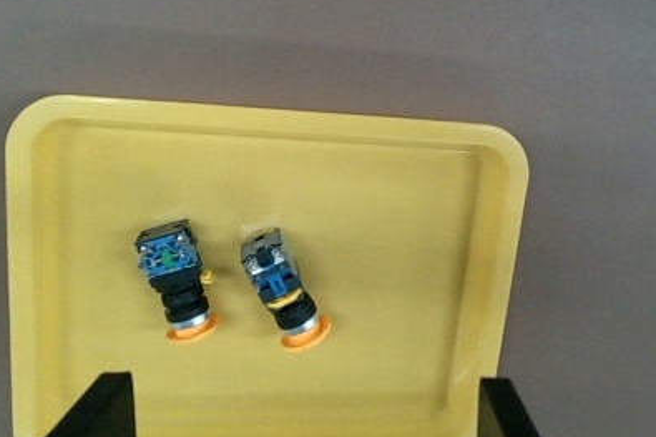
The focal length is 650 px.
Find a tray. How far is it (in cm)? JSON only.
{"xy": [396, 211], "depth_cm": 45.9}
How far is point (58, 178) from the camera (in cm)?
41.3
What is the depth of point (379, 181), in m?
0.452
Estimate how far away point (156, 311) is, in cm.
44.8
